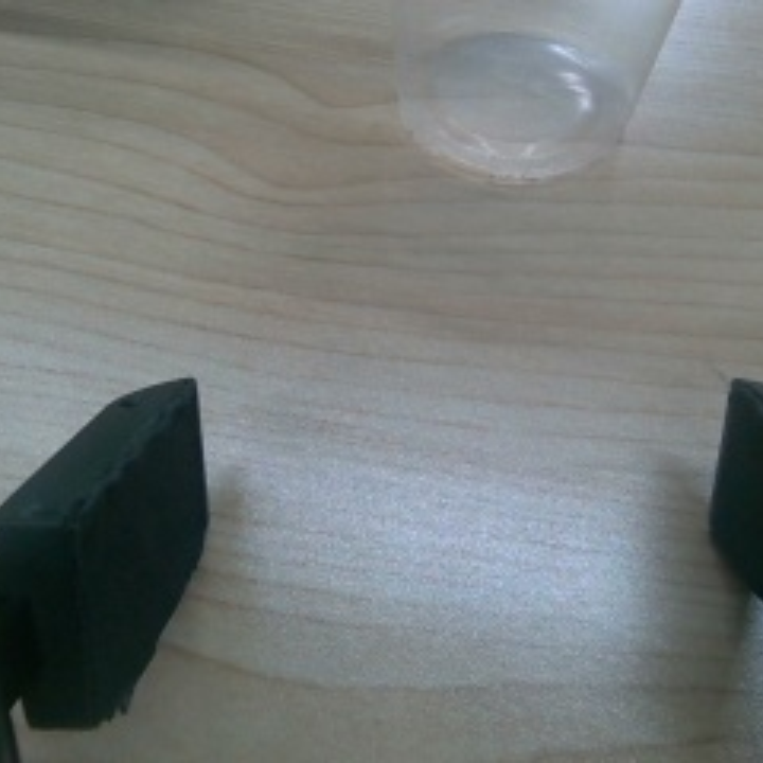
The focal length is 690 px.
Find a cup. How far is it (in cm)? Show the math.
Location: (519, 71)
Endpoints: (398, 90), (640, 90)
Size in pixels = 640 − 398 = 242 px
True size ≈ 5.0 cm
Distance from the camera = focal length × true size ÷ size in pixels = 690 × 5.0 ÷ 242 = 14.3 cm
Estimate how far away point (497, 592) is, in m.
0.099
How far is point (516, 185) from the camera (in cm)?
13.7
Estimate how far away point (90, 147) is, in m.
0.143
